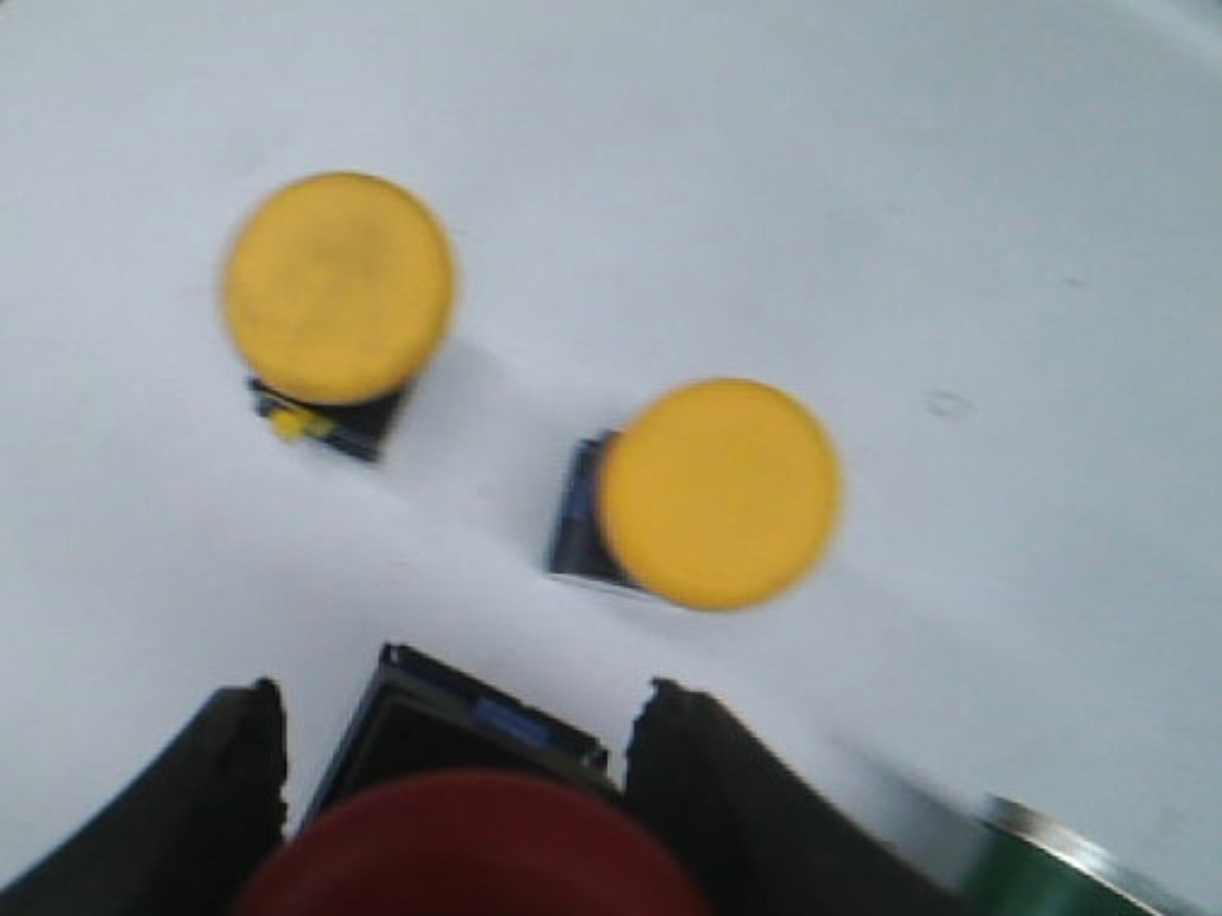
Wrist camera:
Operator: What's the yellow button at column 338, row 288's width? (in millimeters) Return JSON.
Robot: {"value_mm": 36}
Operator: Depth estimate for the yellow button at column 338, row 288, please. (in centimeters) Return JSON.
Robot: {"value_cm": 18.6}
